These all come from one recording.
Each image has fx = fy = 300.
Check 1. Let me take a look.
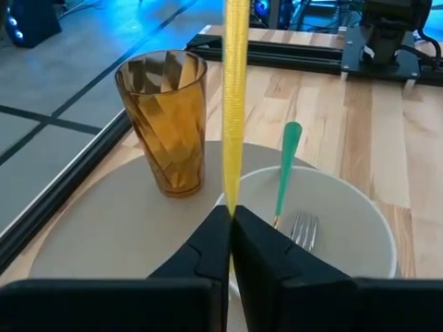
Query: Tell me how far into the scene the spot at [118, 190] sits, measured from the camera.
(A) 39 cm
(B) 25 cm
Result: A
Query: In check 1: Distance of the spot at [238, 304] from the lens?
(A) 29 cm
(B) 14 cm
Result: A
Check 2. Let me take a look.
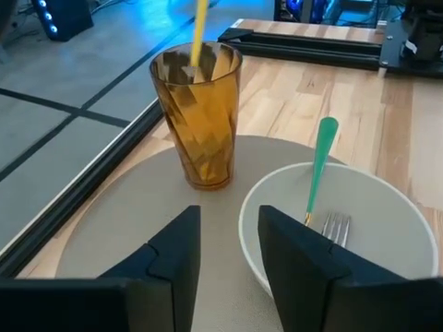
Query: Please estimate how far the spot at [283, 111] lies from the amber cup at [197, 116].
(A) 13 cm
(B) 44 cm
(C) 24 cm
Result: C
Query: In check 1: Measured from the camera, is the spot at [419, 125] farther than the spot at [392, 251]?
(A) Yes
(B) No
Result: A
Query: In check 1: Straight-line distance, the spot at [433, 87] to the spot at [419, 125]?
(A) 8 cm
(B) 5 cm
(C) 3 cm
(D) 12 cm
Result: D
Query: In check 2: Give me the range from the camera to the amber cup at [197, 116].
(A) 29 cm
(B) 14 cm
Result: A
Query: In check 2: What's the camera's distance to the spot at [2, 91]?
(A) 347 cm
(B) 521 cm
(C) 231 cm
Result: C
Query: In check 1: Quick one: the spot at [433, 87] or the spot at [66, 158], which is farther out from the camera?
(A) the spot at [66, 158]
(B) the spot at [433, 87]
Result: A
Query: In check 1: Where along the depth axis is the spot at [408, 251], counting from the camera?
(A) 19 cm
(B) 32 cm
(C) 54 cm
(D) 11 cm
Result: B
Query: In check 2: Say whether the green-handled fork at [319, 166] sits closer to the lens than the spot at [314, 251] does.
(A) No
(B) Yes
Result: A
